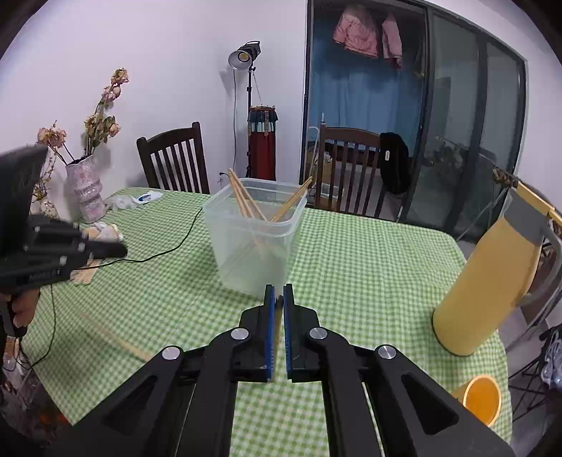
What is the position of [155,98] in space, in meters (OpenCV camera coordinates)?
(-0.654, -0.686, 0.871)

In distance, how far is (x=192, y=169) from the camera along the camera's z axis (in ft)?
3.526

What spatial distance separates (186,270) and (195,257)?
1.76 inches

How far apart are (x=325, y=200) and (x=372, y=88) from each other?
1.898 meters

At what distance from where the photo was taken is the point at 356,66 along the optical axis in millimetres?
2209

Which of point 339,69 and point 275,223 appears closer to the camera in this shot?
point 275,223

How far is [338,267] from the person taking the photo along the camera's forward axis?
471mm

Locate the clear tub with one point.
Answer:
(254, 244)

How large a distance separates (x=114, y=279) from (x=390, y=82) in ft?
10.790

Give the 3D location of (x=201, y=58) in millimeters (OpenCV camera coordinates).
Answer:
(-532, -1150, 1089)

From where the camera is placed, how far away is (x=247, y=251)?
344 millimetres

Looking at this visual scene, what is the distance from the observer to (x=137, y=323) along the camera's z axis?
1.047 ft

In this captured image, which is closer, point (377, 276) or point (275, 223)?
point (275, 223)

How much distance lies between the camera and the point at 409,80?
204.4 centimetres

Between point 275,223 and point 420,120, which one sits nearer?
point 275,223

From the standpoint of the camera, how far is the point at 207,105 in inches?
53.00

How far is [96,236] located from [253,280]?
0.511 metres

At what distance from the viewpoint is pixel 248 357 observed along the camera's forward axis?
70mm
